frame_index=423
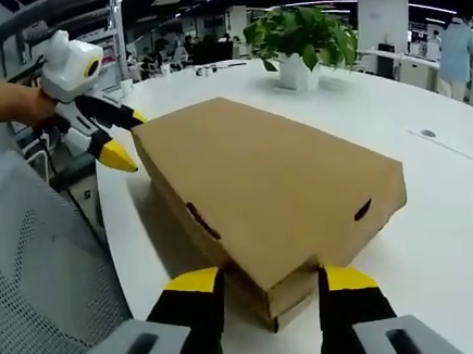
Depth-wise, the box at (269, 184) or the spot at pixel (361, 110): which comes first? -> Looking at the box at (269, 184) and the spot at pixel (361, 110), the camera sits closer to the box at (269, 184).
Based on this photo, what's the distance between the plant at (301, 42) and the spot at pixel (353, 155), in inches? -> A string stretched from the plant at (301, 42) to the spot at pixel (353, 155) would measure 21.6 inches.
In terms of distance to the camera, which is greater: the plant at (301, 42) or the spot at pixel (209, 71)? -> As for the plant at (301, 42) and the spot at pixel (209, 71), the farther away is the spot at pixel (209, 71).
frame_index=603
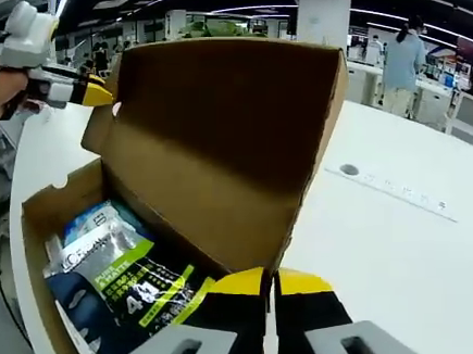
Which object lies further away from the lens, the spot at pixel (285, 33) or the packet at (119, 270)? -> From the camera's viewpoint, the farther of the spot at pixel (285, 33) and the packet at (119, 270) is the spot at pixel (285, 33).
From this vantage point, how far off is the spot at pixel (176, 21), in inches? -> The distance between the lens and the spot at pixel (176, 21) is 209.7 inches.
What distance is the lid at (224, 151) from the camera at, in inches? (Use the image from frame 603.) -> The lid at (224, 151) has a depth from the camera of 6.9 inches.
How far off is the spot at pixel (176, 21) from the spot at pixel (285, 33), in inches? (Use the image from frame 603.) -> The distance from the spot at pixel (285, 33) to the spot at pixel (176, 21) is 123.2 inches.
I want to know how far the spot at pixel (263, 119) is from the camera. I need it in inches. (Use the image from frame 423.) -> Looking through the camera, the spot at pixel (263, 119) is about 9.3 inches away.
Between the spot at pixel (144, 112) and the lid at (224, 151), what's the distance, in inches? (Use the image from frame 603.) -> The estimated distance from the lid at (224, 151) to the spot at pixel (144, 112) is 5.2 inches.
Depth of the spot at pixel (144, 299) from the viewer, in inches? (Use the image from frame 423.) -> Relative to the camera, the spot at pixel (144, 299) sits at a depth of 7.3 inches.
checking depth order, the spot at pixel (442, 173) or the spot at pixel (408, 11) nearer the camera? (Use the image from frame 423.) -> When the spot at pixel (442, 173) and the spot at pixel (408, 11) are compared by distance to the camera, the closer is the spot at pixel (442, 173).
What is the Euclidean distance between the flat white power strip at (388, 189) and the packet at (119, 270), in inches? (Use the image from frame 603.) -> The straight-line distance between the flat white power strip at (388, 189) and the packet at (119, 270) is 17.2 inches.
